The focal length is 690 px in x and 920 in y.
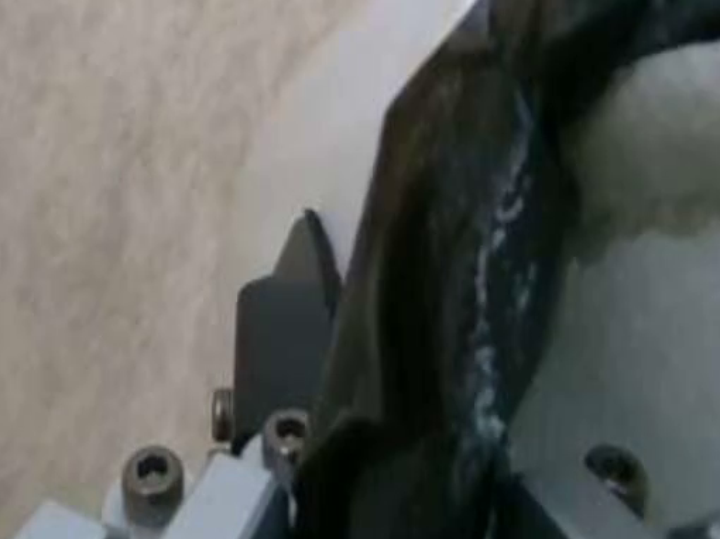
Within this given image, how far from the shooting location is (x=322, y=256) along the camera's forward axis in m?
0.187

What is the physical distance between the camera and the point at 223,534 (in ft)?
0.348

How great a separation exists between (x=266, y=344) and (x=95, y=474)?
1.091 feet

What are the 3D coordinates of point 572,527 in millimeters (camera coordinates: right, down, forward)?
(32, 29, 110)

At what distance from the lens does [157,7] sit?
0.577 meters

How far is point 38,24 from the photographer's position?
1.525ft

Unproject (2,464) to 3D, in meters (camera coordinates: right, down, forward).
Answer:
(-0.215, 0.088, 0.390)

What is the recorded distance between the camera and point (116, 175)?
0.506m

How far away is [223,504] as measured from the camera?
112mm

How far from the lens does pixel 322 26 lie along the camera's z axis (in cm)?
82.5

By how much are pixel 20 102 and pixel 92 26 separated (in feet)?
0.296

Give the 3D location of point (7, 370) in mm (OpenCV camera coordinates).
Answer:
(-218, 47, 403)

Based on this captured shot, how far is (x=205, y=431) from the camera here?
540mm

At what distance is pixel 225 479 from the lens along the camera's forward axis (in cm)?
11.7

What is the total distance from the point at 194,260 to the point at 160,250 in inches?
1.52

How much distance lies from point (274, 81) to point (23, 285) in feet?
1.176

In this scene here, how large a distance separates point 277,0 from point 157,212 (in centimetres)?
29.0
